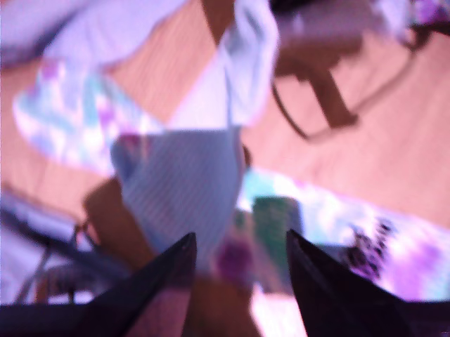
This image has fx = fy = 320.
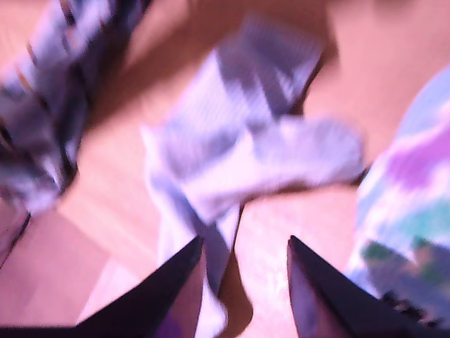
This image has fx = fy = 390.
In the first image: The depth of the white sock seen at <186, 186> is 196 mm.
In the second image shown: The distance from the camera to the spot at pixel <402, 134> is 217 mm.
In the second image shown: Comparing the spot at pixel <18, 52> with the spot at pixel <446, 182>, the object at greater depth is the spot at pixel <18, 52>.
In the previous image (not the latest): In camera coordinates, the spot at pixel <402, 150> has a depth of 230 mm.
